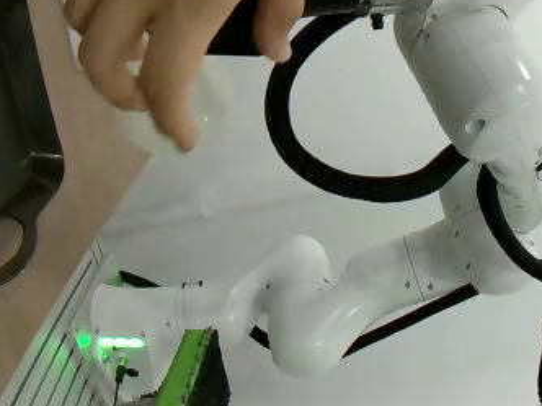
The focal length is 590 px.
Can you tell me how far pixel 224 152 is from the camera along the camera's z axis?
1697 mm

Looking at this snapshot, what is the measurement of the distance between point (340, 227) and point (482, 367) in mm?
670

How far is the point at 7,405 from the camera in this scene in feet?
2.21

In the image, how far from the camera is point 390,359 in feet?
5.87

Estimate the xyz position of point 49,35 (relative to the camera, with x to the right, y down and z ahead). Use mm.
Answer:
(-248, -178, 605)

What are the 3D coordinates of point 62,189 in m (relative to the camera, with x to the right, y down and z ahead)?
(-0.222, -0.011, 0.605)

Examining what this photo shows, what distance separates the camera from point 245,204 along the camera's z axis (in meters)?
1.74

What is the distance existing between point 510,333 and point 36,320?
159.9cm

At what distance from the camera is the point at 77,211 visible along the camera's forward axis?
63.4 centimetres

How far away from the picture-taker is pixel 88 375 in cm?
93.8

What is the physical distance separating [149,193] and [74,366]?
91.3 cm

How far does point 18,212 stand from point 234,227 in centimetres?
129.7

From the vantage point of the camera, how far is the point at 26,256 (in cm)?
44.3

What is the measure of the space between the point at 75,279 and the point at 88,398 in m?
0.20

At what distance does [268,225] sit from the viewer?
5.759 feet

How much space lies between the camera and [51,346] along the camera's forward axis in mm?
844

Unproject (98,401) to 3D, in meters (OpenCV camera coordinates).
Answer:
(-0.303, 0.342, 0.961)
